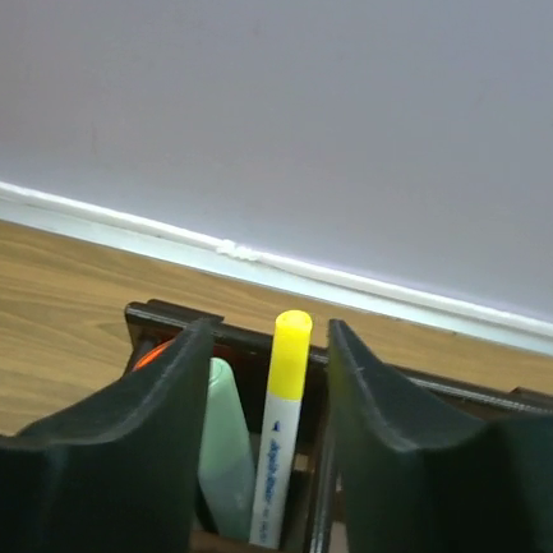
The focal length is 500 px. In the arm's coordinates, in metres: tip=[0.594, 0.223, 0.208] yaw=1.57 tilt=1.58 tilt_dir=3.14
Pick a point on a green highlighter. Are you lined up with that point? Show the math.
Green highlighter: at (226, 475)
Spot straight below the gripper: (258, 378)
Offset right in the image ~ -0.007 m
Offset up in the image ~ -0.022 m
Image right, in the arm's axes = (cos(yaw), sin(yaw)) = (cos(1.57), sin(1.57)) = (0.001, 1.000)
Image up, in the arm's axes = (-sin(yaw), cos(yaw)) = (-1.000, 0.001)
Move = offset right * image right + offset up * image up = -0.007 * (0.001, 1.000) + (-0.022) * (-1.000, 0.001) = (0.022, -0.007) m
Target = tip + move = (0.594, 0.223) + (0.022, -0.007) = (0.616, 0.216) m
Length of the move = sqrt(0.022**2 + (-0.007)**2) = 0.023 m
Lined up (within 0.02 m)? 0.023 >= 0.02, so no
